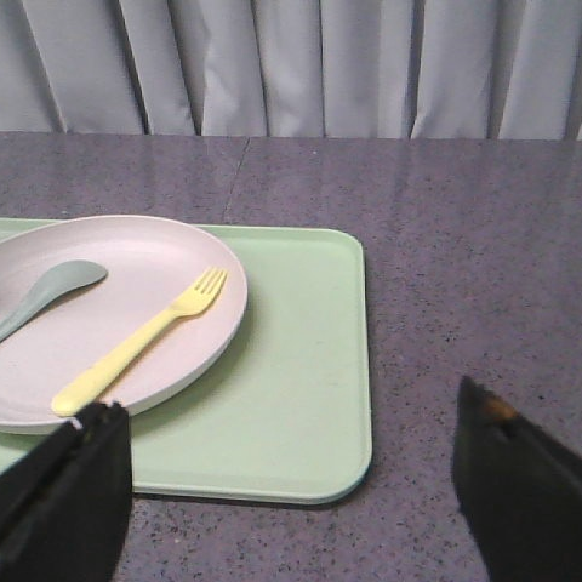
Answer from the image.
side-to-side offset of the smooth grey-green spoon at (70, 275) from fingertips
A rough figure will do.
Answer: About 16 cm to the left, I think.
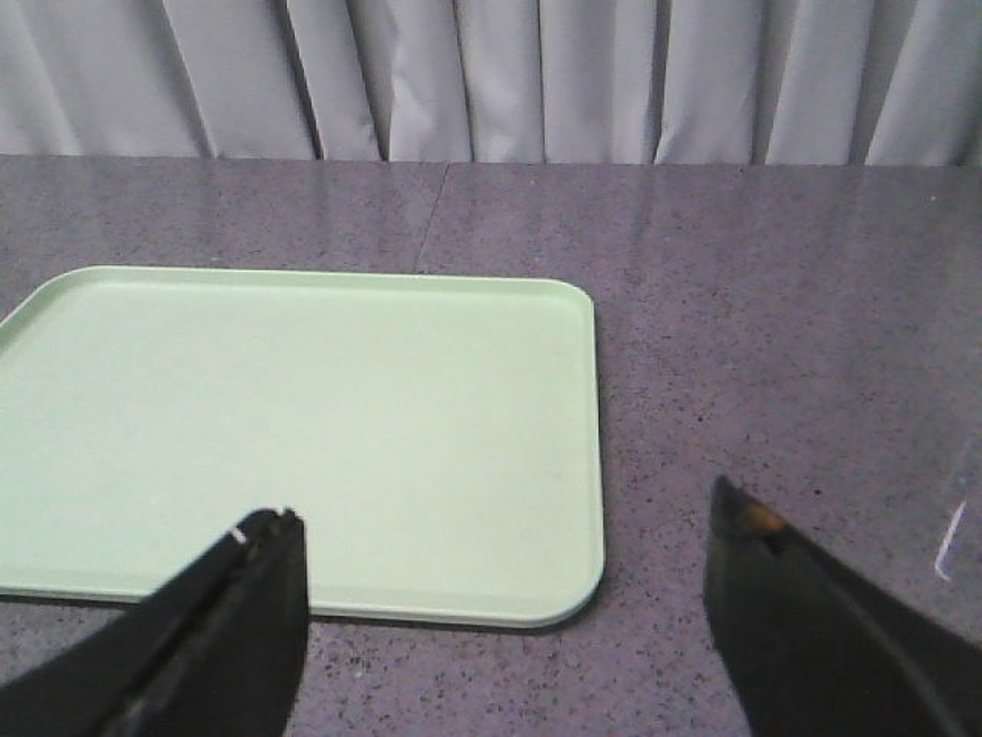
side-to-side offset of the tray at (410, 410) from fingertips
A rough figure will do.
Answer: About 5 cm to the left, I think.
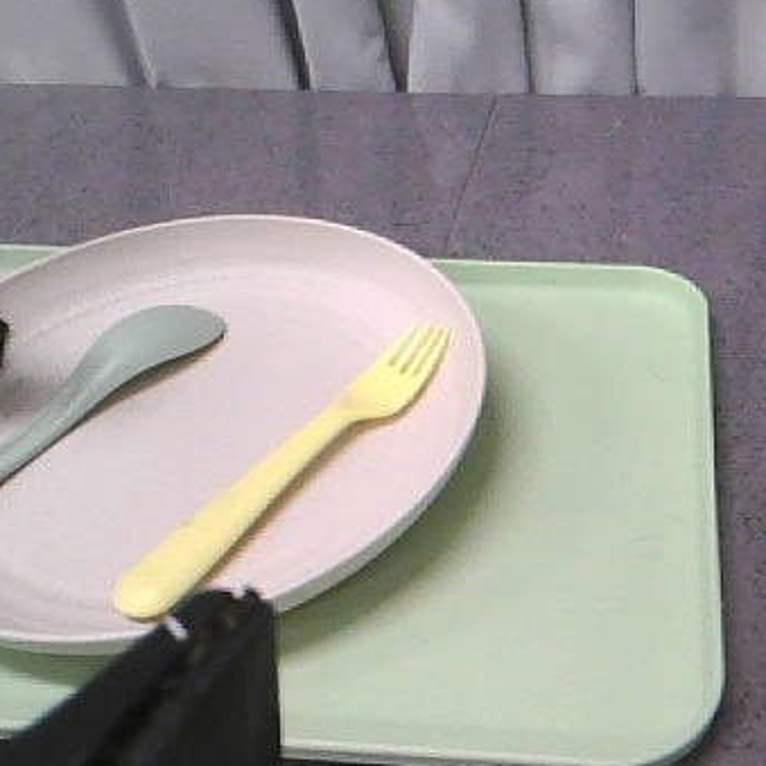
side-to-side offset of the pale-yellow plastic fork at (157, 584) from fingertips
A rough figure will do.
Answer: About 13 cm to the left, I think.
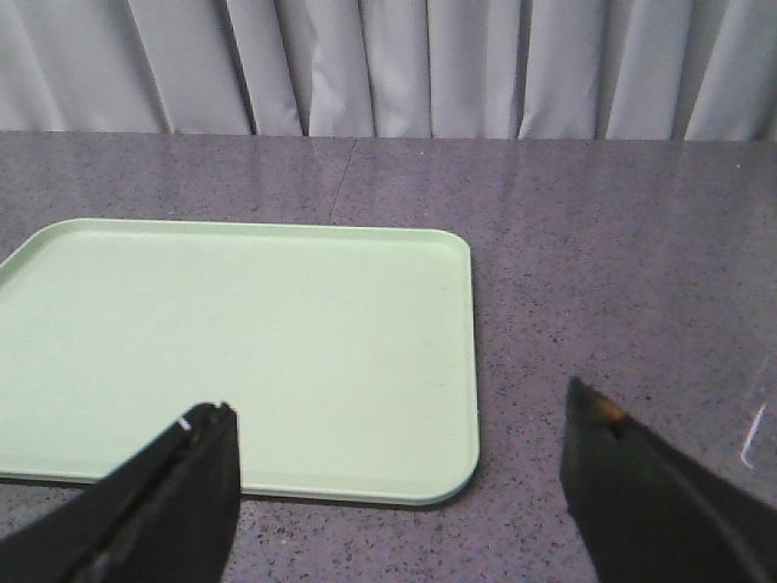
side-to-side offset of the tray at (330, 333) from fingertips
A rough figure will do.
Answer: About 4 cm to the left, I think.
